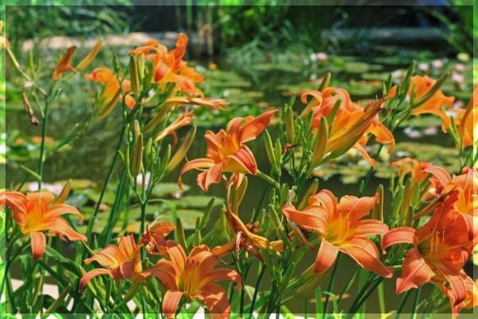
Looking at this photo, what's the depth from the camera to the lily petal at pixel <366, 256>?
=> 138.3 centimeters
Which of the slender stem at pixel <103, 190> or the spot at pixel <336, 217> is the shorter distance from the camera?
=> The spot at pixel <336, 217>
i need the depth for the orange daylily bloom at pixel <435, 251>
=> 139.4 centimeters
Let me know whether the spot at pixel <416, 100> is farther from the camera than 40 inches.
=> Yep
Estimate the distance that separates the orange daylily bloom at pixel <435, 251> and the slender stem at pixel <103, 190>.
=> 63.8 centimeters
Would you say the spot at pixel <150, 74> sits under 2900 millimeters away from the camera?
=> Yep
